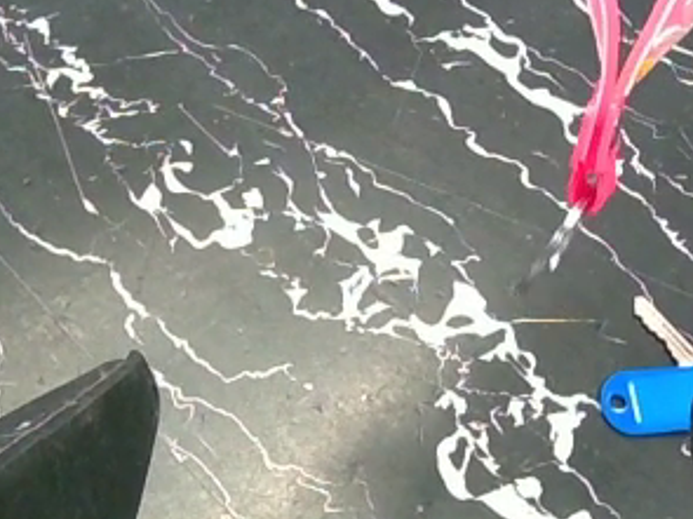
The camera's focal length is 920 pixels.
[request] Point (656,233) is how far from the camera?
[reply] The camera is 33.7 cm from point (656,233).
[request] Camera-to-point (189,315) range?
[reply] I'd say 29.9 cm.
[request] Say whether point (280,372) is located less than 14 cm from the camera that shot this.
[reply] Nope
[request] Report the depth value at point (29,280).
[reply] Looks like 29.8 cm.
[request] How far do you reckon point (362,501) is from point (280,372)?
[reply] Around 4.8 cm, point to point.
[request] does point (175,470) sit further than 43 cm away from the lens
[reply] Nope
[request] How far is point (586,292) from where the picture was taken?
[reply] It's roughly 32.2 cm from the lens.
[request] Not the pixel distance, the real one: how far is point (656,233) from point (175,470)?
[reply] Roughly 19.1 cm in a straight line.
